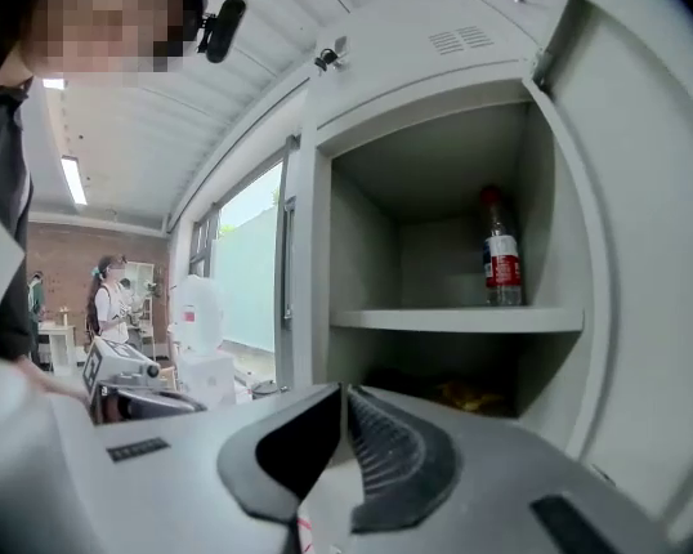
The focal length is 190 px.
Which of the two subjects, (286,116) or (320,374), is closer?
(320,374)

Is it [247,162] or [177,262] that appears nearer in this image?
[247,162]

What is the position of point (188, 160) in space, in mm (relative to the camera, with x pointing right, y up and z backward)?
(-1988, 1508, -1894)

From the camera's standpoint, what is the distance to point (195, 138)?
1602mm

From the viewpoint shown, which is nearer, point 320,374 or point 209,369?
point 320,374

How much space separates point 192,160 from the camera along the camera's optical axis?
1916 millimetres

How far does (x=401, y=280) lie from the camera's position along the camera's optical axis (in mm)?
524

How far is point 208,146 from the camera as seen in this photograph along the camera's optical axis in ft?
5.803

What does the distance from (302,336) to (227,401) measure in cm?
135.1

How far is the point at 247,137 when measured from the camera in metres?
1.485

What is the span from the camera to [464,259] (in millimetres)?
444

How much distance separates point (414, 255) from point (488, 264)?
0.221 meters

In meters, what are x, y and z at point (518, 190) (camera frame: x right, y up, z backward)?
(0.304, 0.161, -0.265)

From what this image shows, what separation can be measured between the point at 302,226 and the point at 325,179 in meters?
0.067

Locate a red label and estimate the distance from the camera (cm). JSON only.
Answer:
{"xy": [503, 263], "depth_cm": 28.7}

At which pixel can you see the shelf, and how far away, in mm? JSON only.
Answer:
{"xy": [463, 320], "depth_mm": 174}

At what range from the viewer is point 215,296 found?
1080 millimetres

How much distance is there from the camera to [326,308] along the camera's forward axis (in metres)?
0.213

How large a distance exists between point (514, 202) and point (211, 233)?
324.3 cm
